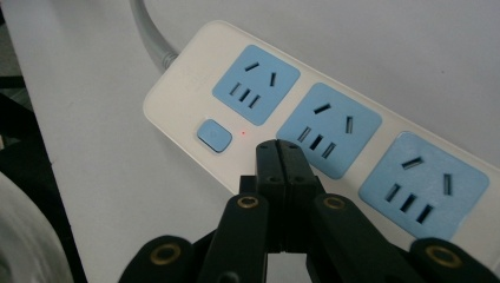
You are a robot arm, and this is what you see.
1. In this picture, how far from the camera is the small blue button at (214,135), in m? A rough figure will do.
about 0.13 metres
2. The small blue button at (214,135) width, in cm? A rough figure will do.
about 1 centimetre
